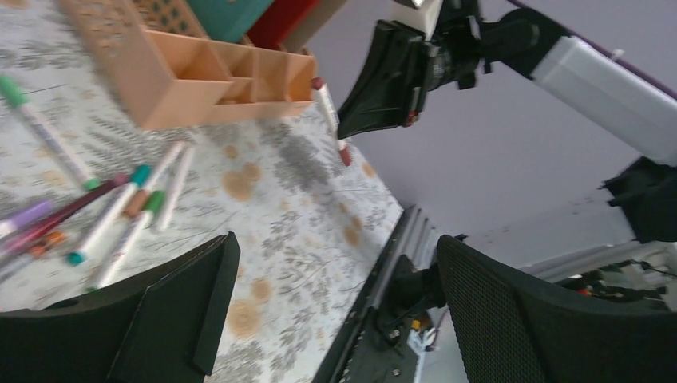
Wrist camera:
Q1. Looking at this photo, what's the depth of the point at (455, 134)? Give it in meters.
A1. 0.77

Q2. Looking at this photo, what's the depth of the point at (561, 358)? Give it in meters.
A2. 0.06

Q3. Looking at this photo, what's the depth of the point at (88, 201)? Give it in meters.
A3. 0.30

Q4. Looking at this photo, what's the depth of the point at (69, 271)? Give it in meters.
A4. 0.27

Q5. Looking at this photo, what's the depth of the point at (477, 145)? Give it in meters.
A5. 0.76

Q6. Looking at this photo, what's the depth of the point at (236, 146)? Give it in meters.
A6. 0.49

